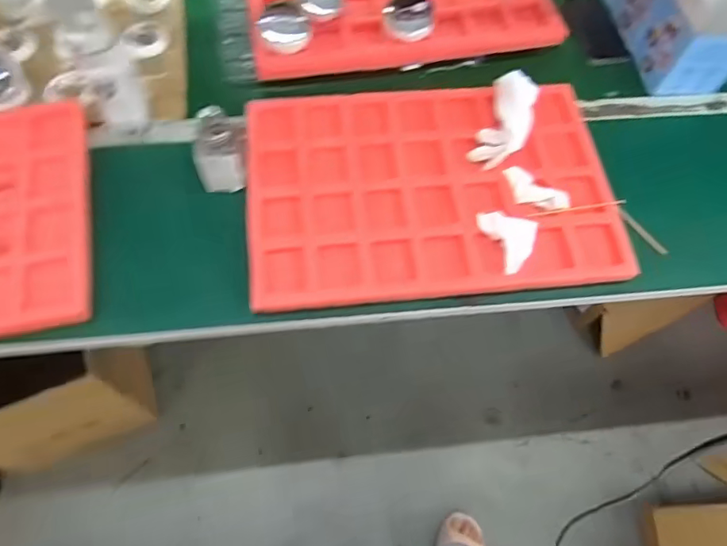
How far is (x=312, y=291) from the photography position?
0.665 m

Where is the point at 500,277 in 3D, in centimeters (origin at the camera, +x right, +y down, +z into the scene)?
(17.7, 0.6, 67.3)

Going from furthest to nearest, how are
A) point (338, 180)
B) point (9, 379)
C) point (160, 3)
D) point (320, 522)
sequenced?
1. point (320, 522)
2. point (9, 379)
3. point (160, 3)
4. point (338, 180)

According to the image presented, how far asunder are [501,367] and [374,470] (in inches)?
16.63

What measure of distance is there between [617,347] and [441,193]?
3.079 ft

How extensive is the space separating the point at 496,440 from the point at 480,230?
814 millimetres

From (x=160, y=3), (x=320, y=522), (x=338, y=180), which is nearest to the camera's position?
(x=338, y=180)

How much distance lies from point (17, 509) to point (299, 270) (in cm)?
100.8

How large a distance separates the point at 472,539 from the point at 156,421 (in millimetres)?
781

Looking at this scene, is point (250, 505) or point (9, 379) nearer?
point (9, 379)

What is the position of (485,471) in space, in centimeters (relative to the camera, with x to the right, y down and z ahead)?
(30.6, 49.7, 131.0)

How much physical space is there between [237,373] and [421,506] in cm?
56.0

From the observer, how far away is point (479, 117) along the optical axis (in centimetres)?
77.1

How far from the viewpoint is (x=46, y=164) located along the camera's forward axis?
0.711 metres

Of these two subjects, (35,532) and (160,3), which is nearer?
(160,3)

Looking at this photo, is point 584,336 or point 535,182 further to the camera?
point 584,336

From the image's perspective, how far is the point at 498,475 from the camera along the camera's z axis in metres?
1.309

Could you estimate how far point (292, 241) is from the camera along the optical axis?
67.7cm

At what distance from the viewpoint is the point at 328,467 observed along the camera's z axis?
1.290m

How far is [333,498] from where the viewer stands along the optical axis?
1.278 meters

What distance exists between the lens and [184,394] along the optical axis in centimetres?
126.6

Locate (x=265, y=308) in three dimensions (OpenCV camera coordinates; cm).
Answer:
(-12.2, 4.4, 65.2)

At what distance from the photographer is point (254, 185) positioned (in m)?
0.706
